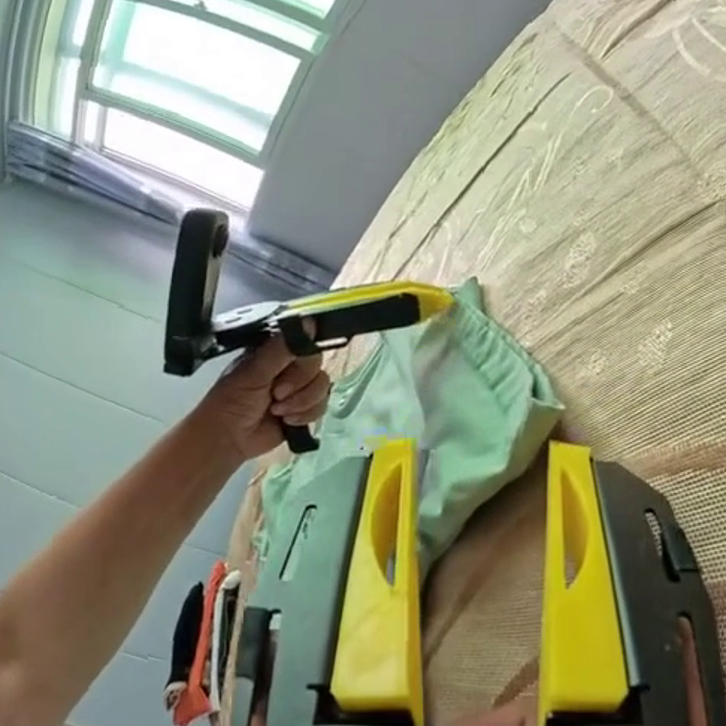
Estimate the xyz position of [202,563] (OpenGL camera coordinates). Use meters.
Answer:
(-0.846, -0.921, -1.877)

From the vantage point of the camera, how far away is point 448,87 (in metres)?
1.646

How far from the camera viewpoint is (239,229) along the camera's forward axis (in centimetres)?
268.0

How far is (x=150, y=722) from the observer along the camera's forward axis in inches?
54.53

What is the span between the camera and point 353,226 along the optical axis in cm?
239.1

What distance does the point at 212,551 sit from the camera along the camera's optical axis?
1.916 meters

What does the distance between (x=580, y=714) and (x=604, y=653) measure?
11 millimetres

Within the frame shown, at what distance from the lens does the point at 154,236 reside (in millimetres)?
2664

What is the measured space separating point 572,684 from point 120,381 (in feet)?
8.332

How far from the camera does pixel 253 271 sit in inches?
107.91

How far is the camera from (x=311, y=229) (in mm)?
2510

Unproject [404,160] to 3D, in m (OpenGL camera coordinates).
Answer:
(0.150, 0.997, -1.984)

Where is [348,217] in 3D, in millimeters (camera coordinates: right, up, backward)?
(-106, 816, -2359)

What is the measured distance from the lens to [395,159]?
2.001 metres

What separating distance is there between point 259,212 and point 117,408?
1.353 m
